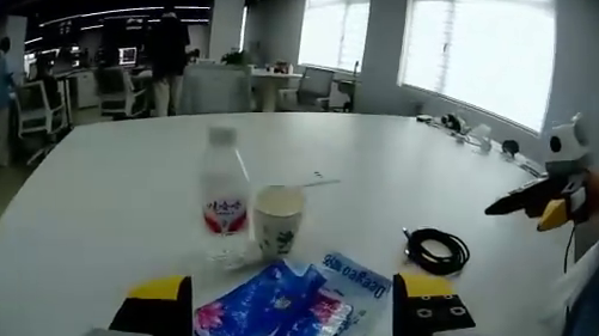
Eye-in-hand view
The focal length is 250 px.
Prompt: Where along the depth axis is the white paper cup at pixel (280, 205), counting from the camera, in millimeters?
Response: 296 mm from the camera.

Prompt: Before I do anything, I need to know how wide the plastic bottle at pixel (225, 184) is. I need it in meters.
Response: It's about 0.048 m across.

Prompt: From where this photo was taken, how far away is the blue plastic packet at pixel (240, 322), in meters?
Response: Approximately 0.188 m.

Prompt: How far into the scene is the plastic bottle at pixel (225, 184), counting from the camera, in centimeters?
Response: About 23.9 cm.

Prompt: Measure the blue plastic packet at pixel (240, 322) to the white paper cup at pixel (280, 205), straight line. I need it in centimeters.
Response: approx 14.5 cm

